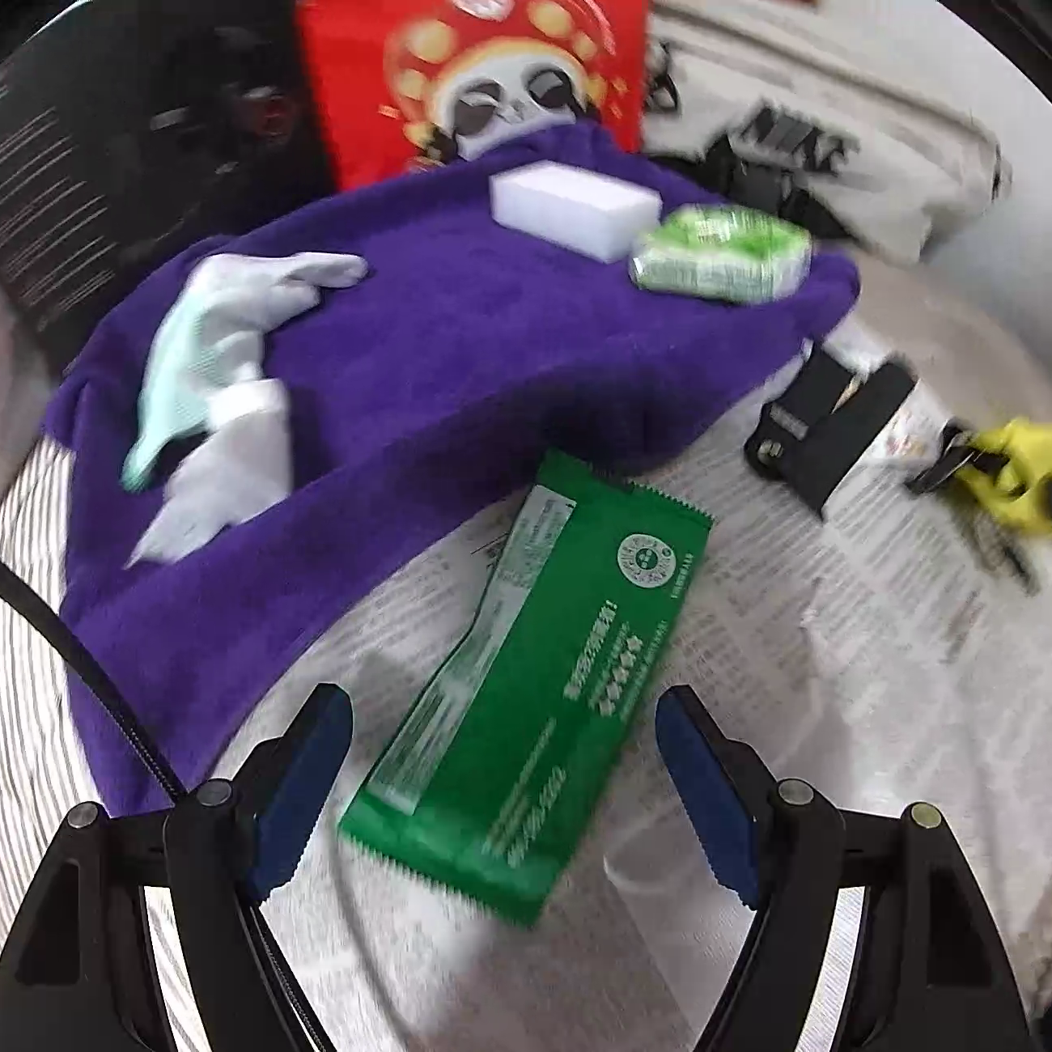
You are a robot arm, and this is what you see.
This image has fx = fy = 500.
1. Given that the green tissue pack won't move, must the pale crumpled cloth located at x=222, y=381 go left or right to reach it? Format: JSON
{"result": "right"}
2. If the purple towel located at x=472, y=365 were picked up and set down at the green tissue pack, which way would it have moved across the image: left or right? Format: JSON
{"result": "right"}
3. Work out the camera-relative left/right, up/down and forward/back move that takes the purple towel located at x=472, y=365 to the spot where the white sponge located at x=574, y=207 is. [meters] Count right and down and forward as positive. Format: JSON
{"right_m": 0.046, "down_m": -0.100, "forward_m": 0.019}
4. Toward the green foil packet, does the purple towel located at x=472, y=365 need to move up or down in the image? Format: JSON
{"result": "down"}
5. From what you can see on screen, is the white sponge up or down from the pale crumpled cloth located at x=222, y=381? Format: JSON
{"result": "up"}
